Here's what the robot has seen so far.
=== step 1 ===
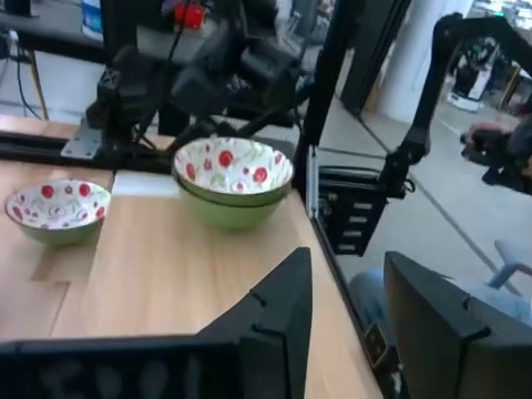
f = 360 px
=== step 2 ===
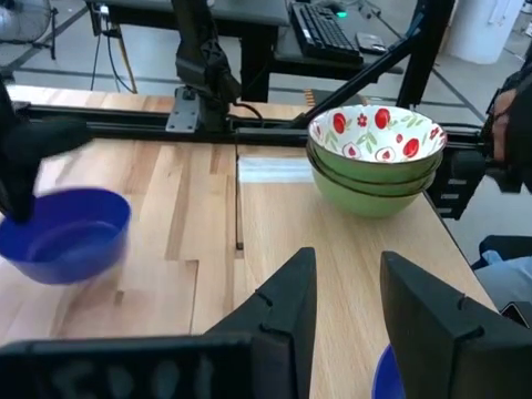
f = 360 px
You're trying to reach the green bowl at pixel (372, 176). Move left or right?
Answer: Right
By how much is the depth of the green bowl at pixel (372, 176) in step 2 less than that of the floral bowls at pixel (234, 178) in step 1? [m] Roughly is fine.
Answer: 0.12 m
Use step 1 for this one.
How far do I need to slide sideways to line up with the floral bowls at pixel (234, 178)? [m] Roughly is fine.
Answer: Left 0.11 m
